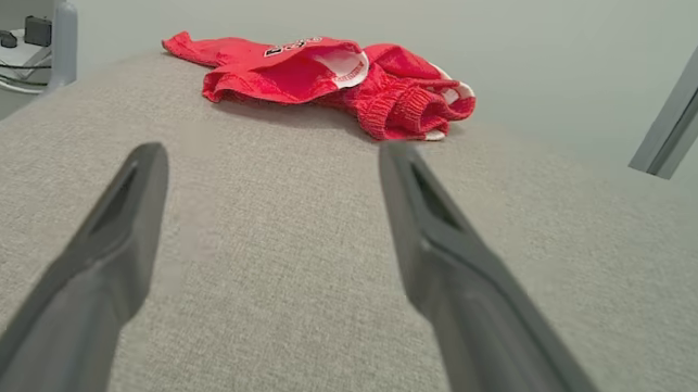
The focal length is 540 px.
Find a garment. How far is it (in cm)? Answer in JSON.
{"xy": [378, 83], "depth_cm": 44.5}
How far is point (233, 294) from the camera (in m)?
0.267
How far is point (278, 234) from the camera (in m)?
0.310
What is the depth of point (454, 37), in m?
0.819
